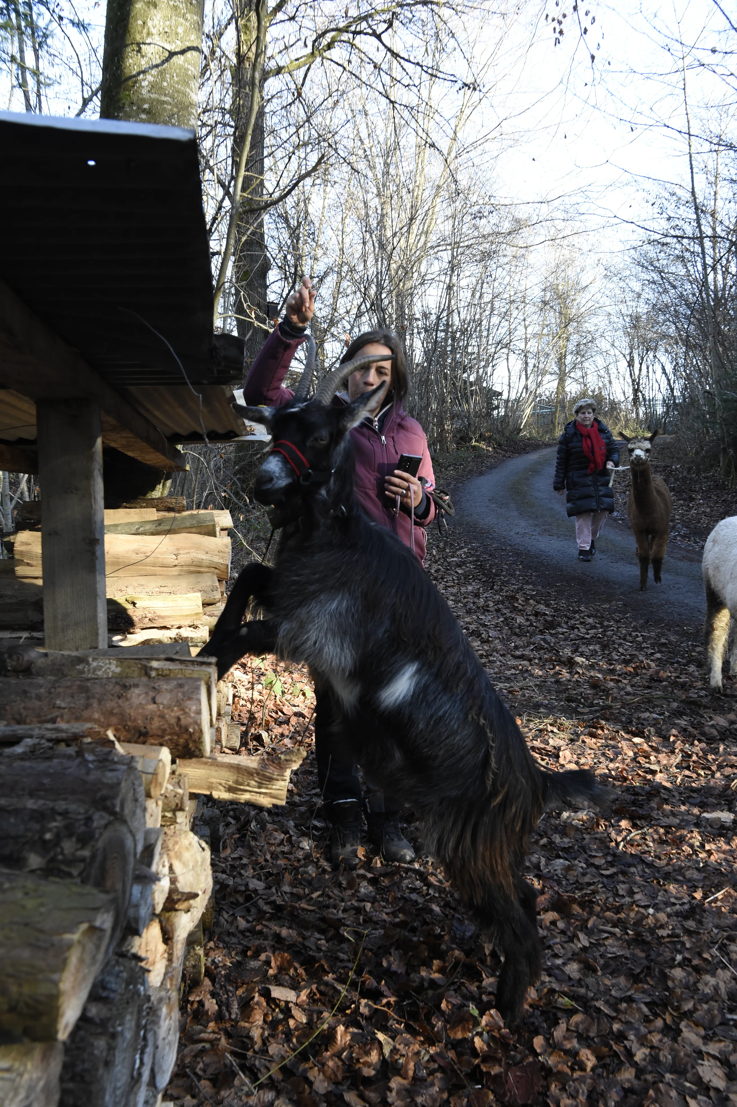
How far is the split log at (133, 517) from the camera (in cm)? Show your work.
Endpoints: (103, 517), (156, 511)
Real span ≈ 38.0 cm
Span in pixels = √((156 - 103)² + (517 - 511)²) = 53 px
Focal length ≈ 710 px
Depth = focal length · real span / span in pixels = 710 · 38.0 / 53 = 509.1 cm
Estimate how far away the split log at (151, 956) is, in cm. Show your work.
Endpoints: (154, 918), (157, 986)
Real span ≈ 20.8 cm
Span in pixels = √((157 - 154)² + (986 - 918)²) = 68 px
Depth = focal length · real span / span in pixels = 710 · 20.8 / 68 = 217.2 cm
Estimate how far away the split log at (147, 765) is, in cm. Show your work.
Endpoints: (125, 742), (155, 798)
Real span ≈ 20.1 cm
Span in pixels = √((155 - 125)² + (798 - 742)²) = 64 px
Depth = focal length · real span / span in pixels = 710 · 20.1 / 64 = 223.0 cm
